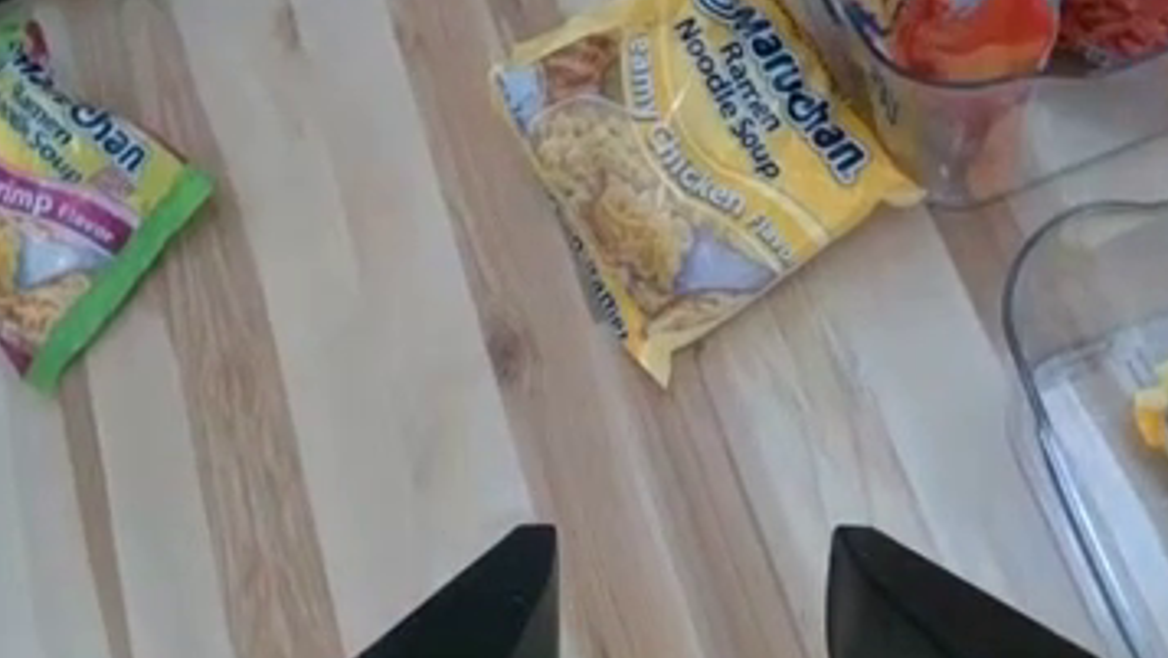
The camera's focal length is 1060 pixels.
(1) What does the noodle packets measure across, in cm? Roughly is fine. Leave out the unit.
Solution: 11
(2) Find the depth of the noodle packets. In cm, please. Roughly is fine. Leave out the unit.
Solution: 37
